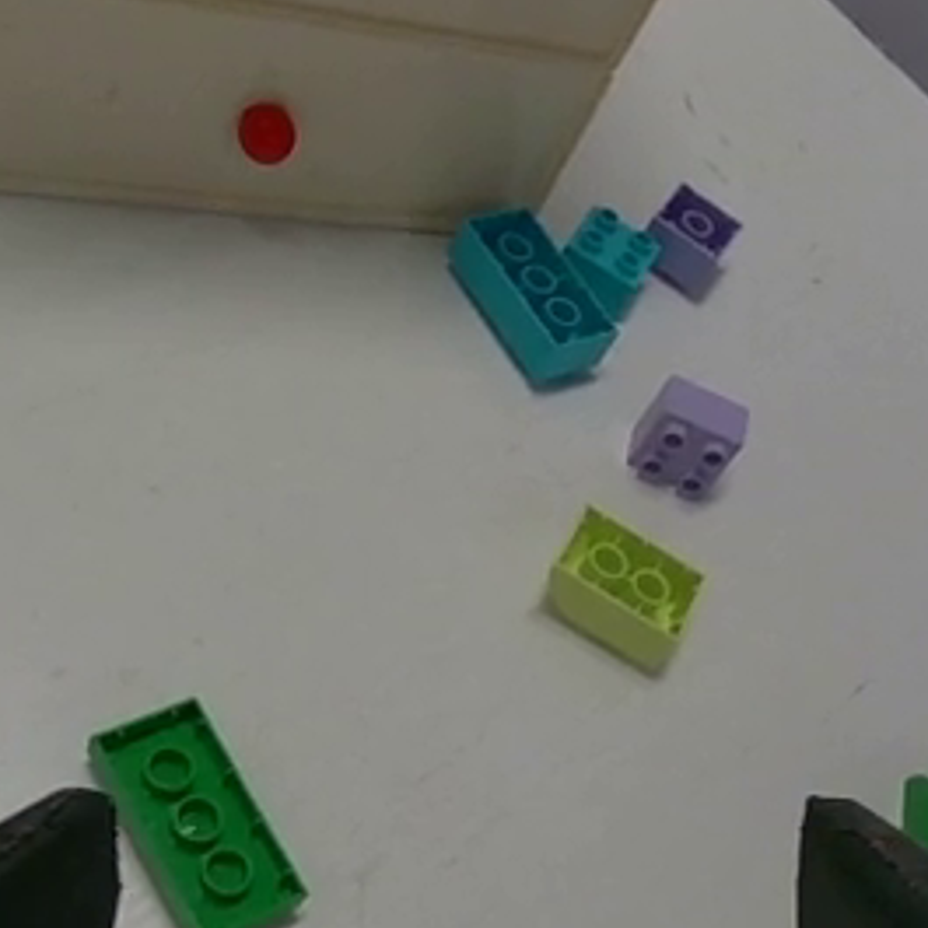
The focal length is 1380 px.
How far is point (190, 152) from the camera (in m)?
0.462
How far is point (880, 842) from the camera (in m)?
0.125
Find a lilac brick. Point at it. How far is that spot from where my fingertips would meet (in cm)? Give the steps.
Where the fingertips would meet: pixel (449, 826), depth ≈ 14.9 cm
Lilac brick: pixel (691, 428), depth ≈ 48.2 cm
Forward = object depth - fingertip depth = 48.2 - 14.9 = 33.3 cm
Right of the fingertips ≈ 7.3 cm
Down from the fingertips ≈ -10.2 cm
Total distance = sqrt(forward^2 + right^2 + down^2) = sqrt(33.3^2 + 7.3^2 + (-10.2)^2) = 35.6 cm
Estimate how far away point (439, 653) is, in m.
0.431
